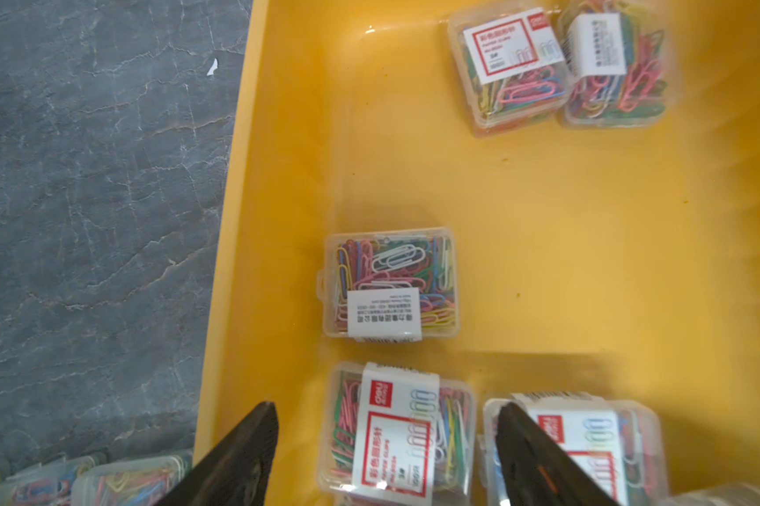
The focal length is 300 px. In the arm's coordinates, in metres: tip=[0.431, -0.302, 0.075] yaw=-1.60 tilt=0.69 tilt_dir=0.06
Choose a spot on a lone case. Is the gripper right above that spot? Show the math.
Lone case: pixel (391, 284)
Spot straight below the gripper: (395, 382)
Gap right in the image ≈ -0.002 m
Gap up in the image ≈ 0.043 m
Image right, in the arm's axes = (cos(yaw), sin(yaw)) = (cos(-1.60), sin(-1.60)) = (-0.029, -1.000)
Image up, in the arm's axes = (-sin(yaw), cos(yaw)) = (1.000, -0.029)
Move = gap right × image right + gap up × image up = -0.002 × (-0.029, -1.000) + 0.043 × (1.000, -0.029) = (0.043, 0.001) m
New position = tip + move = (0.431, -0.302) + (0.043, 0.001) = (0.474, -0.301) m
Distance to move = √(0.043² + 0.001²) = 0.043 m
Lined up (within 0.02 m)? 0.043 ≥ 0.02, so no
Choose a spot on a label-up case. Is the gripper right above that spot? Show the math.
Label-up case: pixel (398, 435)
Spot straight below the gripper: (395, 382)
Gap right in the image ≈ 0.001 m
Gap up in the image ≈ -0.020 m
Image right, in the arm's axes = (cos(yaw), sin(yaw)) = (cos(-1.60), sin(-1.60)) = (-0.029, -1.000)
Image up, in the arm's axes = (-sin(yaw), cos(yaw)) = (1.000, -0.029)
Move = gap right × image right + gap up × image up = 0.001 × (-0.029, -1.000) + (-0.020) × (1.000, -0.029) = (-0.020, 0.000) m
New position = tip + move = (0.431, -0.302) + (-0.020, 0.000) = (0.411, -0.302) m
Distance to move = √((-0.020)² + 0.000²) = 0.02000 m
Lined up (within 0.02 m)? 0.02000 ≥ 0.02, so no
